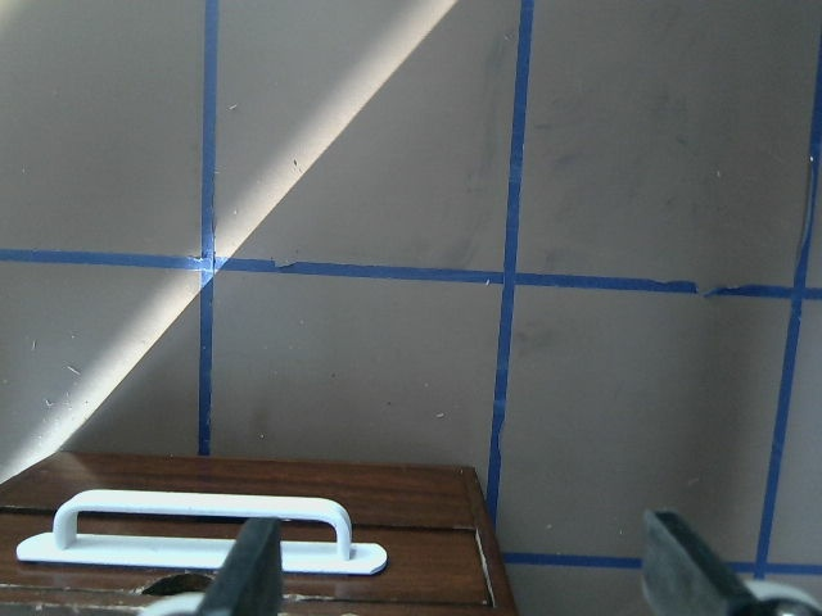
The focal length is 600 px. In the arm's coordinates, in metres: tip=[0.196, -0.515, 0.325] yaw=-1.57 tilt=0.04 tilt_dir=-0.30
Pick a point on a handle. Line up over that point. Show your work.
Handle: pixel (199, 502)
Going straight down, the gripper lands at: (427, 357)
Error right in the picture ≈ -0.130 m
Error up in the picture ≈ -0.056 m
Picture right, in the arm's axes = (cos(yaw), sin(yaw)) = (cos(-1.57), sin(-1.57)) = (0.001, -1.000)
Picture up, in the arm's axes = (-sin(yaw), cos(yaw)) = (1.000, 0.001)
Move = error right × picture right + error up × picture up = -0.130 × (0.001, -1.000) + (-0.056) × (1.000, 0.001) = (-0.056, 0.130) m
Target = tip + move = (0.196, -0.515) + (-0.056, 0.130) = (0.140, -0.385) m
Distance to move = √((-0.056)² + 0.130²) = 0.142 m
Already lined up (within 0.02 m)? 0.142 ≥ 0.02, so no
